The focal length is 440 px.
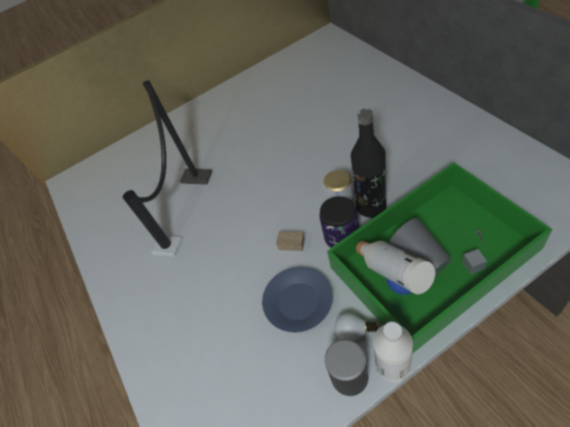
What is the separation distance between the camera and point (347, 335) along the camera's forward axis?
873 millimetres

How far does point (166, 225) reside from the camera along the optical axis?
1203 mm

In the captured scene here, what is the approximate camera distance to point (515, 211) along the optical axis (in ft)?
3.109

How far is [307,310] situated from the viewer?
3.170 feet

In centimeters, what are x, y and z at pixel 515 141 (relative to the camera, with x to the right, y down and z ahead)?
(59.8, -18.6, 114.1)

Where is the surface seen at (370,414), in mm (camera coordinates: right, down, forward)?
(272, 645, 1405)

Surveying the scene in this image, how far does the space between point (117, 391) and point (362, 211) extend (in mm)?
1177

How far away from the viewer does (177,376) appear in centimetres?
93.8

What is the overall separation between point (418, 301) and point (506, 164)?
1.470 ft

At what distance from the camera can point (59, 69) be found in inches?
48.79

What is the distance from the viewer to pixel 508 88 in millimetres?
1113

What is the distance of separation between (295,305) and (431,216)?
389 mm

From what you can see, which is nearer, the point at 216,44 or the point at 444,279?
the point at 444,279

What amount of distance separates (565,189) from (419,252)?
1.395ft

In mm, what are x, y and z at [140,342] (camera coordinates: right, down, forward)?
(-331, 294, 1005)

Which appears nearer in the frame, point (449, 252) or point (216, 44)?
point (449, 252)

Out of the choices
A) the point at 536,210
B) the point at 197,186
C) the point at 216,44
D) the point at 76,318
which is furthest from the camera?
the point at 76,318

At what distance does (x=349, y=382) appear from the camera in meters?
0.772

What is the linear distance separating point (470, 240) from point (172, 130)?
775 mm

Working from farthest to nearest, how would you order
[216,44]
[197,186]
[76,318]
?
[76,318]
[216,44]
[197,186]

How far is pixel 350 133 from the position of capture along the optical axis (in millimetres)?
1277

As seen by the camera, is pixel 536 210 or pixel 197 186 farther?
pixel 197 186

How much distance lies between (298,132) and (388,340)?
756 mm
